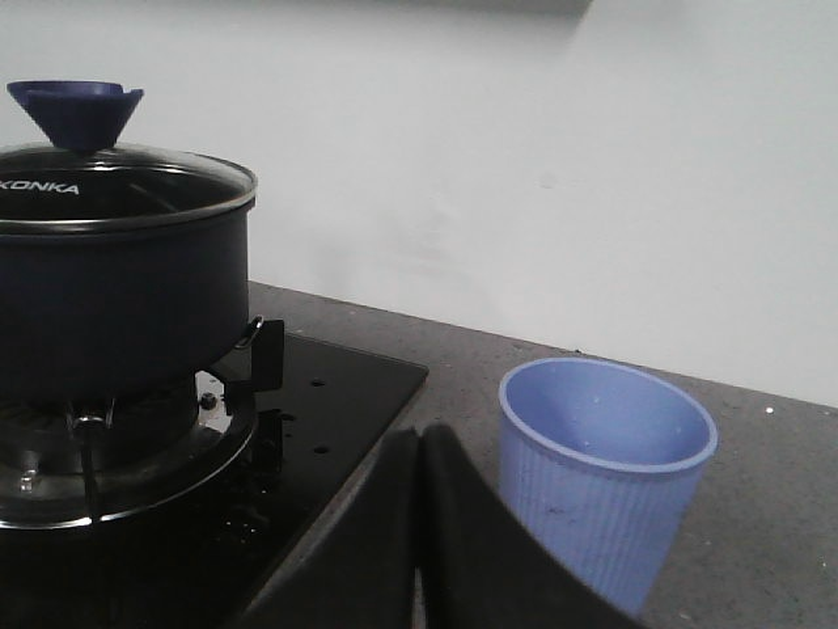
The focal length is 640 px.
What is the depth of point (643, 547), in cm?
23.4
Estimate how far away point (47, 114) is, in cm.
30.6
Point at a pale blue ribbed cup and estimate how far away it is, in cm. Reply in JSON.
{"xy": [606, 446], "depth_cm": 29.1}
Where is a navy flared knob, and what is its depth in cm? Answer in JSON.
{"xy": [83, 117], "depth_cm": 31.4}
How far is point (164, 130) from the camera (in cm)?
61.2
